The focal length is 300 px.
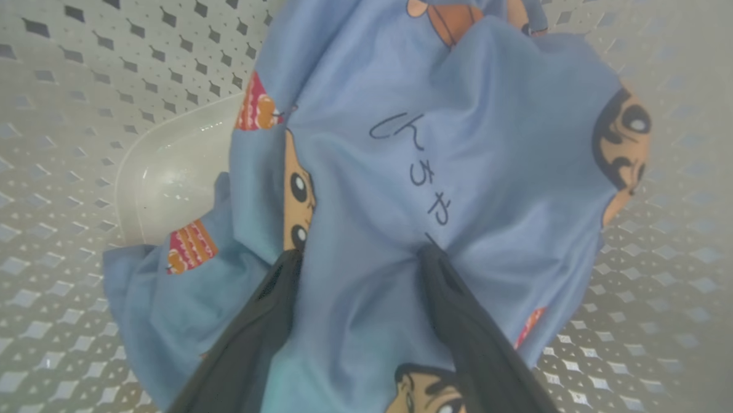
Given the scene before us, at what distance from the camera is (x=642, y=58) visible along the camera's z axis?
0.120 m

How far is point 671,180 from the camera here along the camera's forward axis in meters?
0.124

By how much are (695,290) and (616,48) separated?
0.110 metres

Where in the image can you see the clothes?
(456,142)

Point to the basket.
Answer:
(50, 172)

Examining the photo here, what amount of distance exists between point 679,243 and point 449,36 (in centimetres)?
13.4

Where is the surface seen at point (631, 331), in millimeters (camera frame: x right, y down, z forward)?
(123, 58, 135)

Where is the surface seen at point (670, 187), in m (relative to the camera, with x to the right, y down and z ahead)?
(0.132, -0.008, 0.125)

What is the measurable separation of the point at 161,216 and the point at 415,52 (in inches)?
5.62

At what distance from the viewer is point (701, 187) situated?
11.5 centimetres

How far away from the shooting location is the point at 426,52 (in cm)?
10.1

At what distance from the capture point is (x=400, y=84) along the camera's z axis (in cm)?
10.3

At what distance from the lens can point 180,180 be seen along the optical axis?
0.154m

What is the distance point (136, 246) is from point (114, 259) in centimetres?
1.2

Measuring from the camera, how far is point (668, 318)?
0.126 m

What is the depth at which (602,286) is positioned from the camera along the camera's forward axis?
0.154m
